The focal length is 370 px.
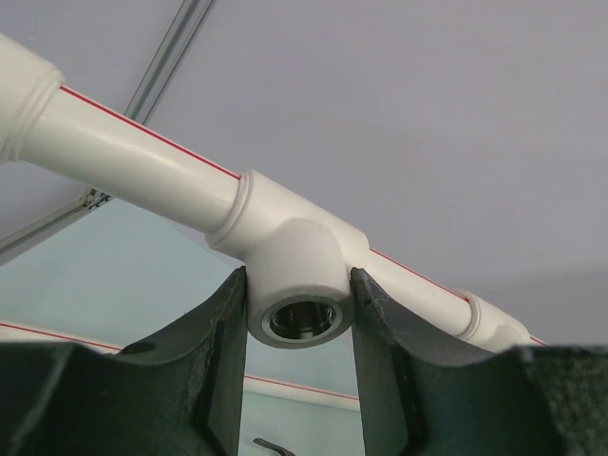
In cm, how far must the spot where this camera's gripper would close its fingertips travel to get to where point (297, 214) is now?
4.1

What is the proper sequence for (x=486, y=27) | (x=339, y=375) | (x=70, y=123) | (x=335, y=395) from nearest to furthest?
(x=70, y=123)
(x=486, y=27)
(x=335, y=395)
(x=339, y=375)

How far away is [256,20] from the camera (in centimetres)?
61.0

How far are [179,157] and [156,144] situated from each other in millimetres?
11

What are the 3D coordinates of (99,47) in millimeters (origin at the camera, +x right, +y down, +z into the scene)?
(-286, -253, 505)

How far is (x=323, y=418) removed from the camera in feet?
2.03

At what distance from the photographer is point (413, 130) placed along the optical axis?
0.64m

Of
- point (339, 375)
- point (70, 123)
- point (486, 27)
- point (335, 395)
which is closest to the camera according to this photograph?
point (70, 123)

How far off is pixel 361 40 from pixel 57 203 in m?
0.58

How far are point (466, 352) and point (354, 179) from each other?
0.63 meters

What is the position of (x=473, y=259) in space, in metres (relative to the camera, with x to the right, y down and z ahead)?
(0.324, 0.056, 0.720)

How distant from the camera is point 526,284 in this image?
0.73 m

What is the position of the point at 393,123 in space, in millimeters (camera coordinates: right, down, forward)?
(150, -186, 643)

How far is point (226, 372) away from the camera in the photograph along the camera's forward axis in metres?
0.10

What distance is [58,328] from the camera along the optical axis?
0.44 meters

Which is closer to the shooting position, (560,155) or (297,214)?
(297,214)

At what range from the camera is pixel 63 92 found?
0.506ft

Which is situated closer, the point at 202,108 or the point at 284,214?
the point at 284,214

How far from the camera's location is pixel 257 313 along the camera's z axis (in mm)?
148

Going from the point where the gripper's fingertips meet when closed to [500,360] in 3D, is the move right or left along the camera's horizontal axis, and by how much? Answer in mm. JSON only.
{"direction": "right", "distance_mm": 23}

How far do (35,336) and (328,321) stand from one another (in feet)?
1.35

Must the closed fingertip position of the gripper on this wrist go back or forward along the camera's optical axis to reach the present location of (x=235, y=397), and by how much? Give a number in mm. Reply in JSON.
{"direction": "back", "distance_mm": 38}

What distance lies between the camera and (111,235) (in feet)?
2.02

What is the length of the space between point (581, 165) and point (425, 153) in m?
0.27

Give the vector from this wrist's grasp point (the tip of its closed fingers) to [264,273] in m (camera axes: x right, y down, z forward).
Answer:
(-0.016, 0.000, 0.007)

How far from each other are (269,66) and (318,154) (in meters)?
0.17

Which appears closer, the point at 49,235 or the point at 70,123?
the point at 70,123
